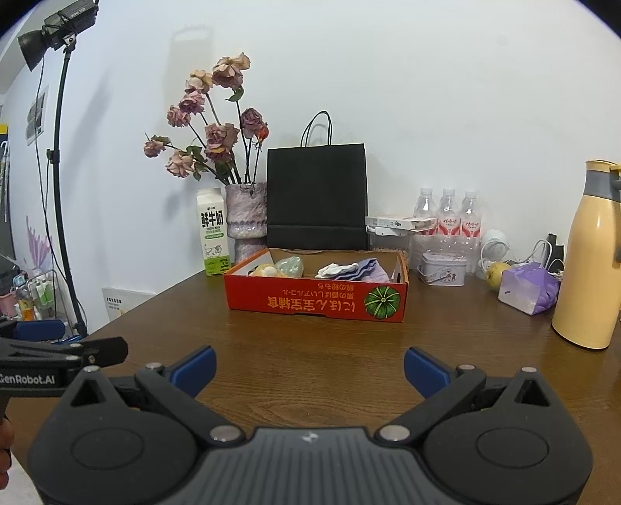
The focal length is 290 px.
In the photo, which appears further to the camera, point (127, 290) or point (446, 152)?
point (127, 290)

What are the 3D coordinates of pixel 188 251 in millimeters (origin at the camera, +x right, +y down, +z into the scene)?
(-436, -101, 959)

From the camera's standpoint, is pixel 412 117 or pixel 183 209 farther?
pixel 183 209

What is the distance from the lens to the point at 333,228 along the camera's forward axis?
2.262ft

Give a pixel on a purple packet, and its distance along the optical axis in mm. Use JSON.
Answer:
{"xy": [528, 289], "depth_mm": 454}

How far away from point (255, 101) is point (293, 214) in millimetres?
397

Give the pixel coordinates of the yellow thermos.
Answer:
[586,256]

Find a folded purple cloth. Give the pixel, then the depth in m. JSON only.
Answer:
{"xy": [368, 269], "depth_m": 0.504}

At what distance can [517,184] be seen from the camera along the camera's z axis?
62.2cm

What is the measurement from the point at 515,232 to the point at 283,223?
2.150 ft

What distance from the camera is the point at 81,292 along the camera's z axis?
1240 millimetres

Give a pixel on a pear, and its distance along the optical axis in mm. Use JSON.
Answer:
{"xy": [497, 274], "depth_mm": 553}

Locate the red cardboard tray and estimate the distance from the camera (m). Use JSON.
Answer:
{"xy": [316, 298], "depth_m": 0.488}

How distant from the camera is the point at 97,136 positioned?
3.005ft

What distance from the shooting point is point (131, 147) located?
89.2 cm

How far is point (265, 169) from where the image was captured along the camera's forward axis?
31.79 inches

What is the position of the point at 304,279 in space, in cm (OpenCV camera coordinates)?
(-1.1, -0.1, 48.1)

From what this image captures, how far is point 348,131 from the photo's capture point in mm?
710

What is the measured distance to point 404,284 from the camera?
445 mm

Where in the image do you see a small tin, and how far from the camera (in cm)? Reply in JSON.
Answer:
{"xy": [442, 268], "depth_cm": 62.4}

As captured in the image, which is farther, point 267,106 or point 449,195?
point 267,106

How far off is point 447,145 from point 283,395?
719 mm

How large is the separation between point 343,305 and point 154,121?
38.09 inches
